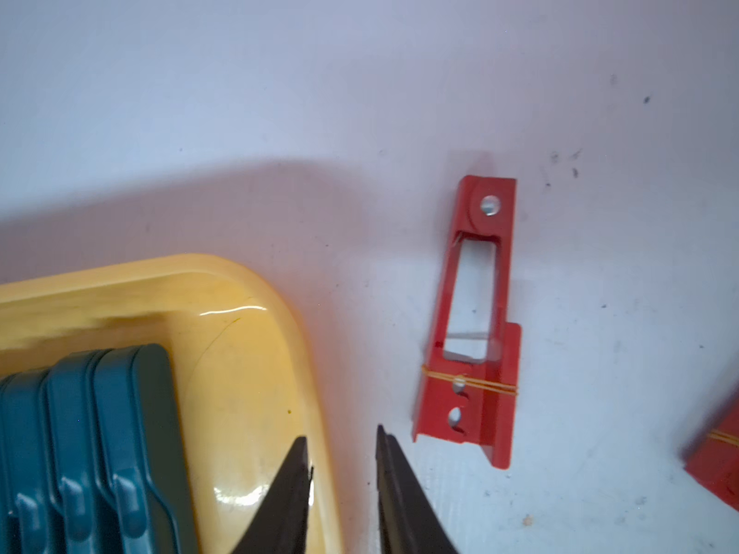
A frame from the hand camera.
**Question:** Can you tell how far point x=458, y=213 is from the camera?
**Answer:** It's 17.0 cm away.

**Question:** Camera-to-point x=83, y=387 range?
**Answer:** Its depth is about 16.4 cm.

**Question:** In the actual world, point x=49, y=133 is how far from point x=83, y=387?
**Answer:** ~16.6 cm

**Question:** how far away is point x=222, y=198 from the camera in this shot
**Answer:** The camera is 19.5 cm from point x=222, y=198.

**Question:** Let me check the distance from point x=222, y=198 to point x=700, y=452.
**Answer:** That's roughly 30.6 cm.

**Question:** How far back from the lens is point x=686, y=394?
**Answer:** Depth: 18.5 cm.

